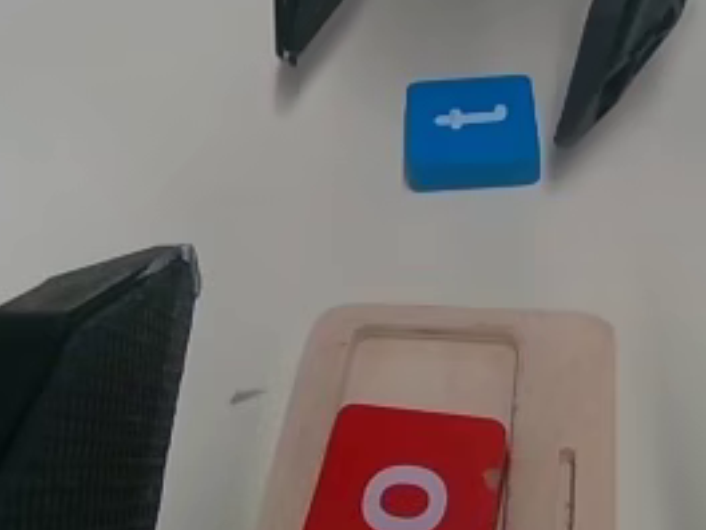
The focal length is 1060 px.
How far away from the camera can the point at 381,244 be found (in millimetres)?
227

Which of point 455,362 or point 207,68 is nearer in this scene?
point 455,362

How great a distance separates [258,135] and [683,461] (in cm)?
12.7

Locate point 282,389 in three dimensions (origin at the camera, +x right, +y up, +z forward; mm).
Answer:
(-13, -23, 204)

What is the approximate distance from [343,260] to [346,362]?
0.097 ft

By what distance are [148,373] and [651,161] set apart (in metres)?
0.171

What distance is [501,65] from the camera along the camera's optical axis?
0.261 metres

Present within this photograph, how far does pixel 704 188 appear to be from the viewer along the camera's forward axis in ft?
0.751

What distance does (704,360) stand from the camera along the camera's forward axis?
7.80 inches

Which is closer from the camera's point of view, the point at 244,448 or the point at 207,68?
the point at 244,448

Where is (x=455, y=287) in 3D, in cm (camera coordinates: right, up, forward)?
(2.1, -0.5, 21.6)

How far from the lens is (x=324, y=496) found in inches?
6.60

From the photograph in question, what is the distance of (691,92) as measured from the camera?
0.251m

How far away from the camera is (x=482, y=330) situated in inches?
7.96

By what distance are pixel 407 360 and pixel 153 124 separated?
0.332ft

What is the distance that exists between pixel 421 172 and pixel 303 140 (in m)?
0.034

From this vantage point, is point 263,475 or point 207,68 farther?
point 207,68

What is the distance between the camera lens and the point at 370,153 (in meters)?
0.248

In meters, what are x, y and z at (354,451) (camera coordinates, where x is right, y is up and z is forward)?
(0.001, -0.030, 0.173)

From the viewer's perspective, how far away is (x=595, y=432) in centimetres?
18.4
